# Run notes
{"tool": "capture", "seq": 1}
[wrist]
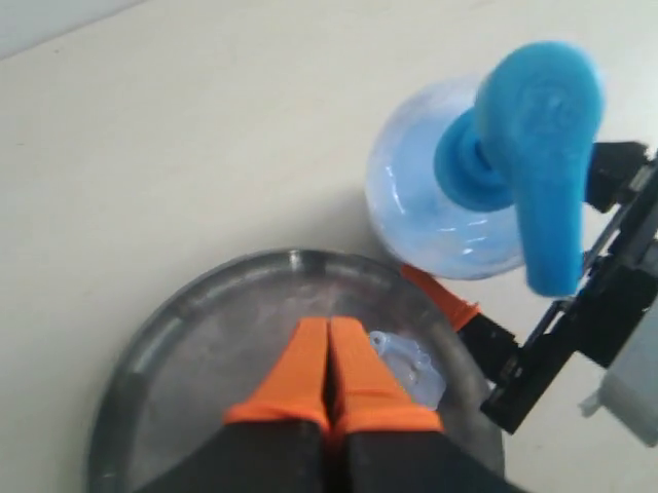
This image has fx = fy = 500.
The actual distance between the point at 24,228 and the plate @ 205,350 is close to 17 cm.
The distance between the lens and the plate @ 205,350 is 35 cm.
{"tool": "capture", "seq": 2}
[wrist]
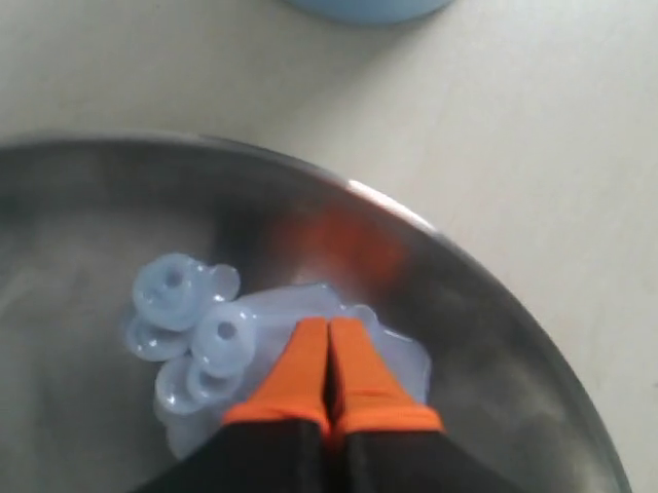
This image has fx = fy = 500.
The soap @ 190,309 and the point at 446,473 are 8 cm apart.
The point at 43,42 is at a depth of 14 cm.
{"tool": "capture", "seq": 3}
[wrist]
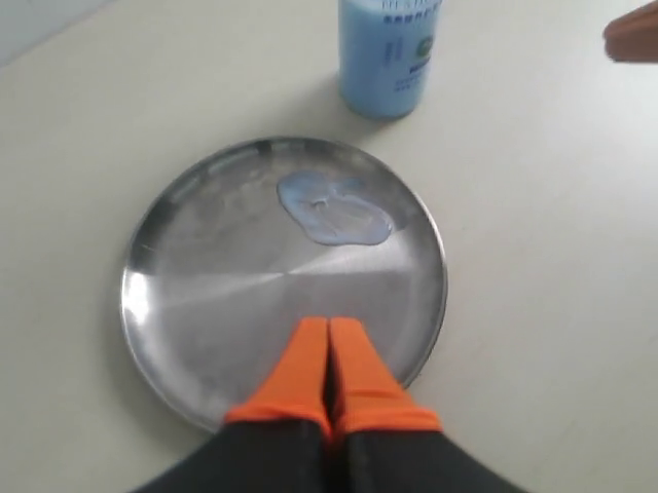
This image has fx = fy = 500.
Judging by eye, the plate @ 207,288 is 42 cm from the camera.
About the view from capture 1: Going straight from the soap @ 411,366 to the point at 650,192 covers 19 cm.
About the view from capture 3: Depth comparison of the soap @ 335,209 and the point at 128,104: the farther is the point at 128,104.
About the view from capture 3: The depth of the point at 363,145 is 49 cm.
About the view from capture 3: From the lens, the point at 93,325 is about 42 cm away.
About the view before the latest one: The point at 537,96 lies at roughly 16 cm from the camera.
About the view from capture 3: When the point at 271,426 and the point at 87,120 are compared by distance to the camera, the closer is the point at 271,426.
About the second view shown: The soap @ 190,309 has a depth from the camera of 12 cm.
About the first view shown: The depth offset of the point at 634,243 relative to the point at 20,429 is -12 cm.
